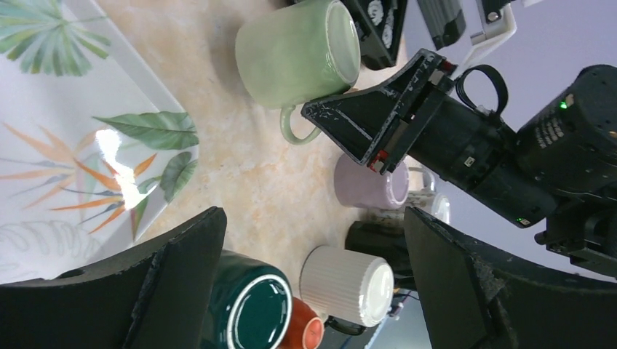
(1) Loading items starting from the right side of the image, is the purple mug at x=367, y=189 loaded after or before the dark green mug at x=249, y=308?
A) after
B) before
Solution: B
(2) If the photo is revealed on screen with a downward wipe, which of the dark green mug at x=249, y=308 or the purple mug at x=367, y=189 shows up first?
A) the dark green mug
B) the purple mug
Solution: B
(3) To tow the dark green mug at x=249, y=308 over to the purple mug at x=367, y=189, which way should the robot drag it, right or left?
A) left
B) right
Solution: B
(4) If x were measured rightward from the left edge, which of the tray at x=99, y=141 and the image centre would have the higher x, the centre or the object?
A) the centre
B) the object
Solution: A
